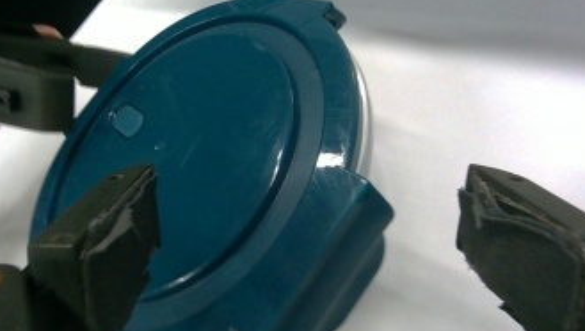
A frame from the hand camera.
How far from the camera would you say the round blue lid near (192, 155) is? 130 mm
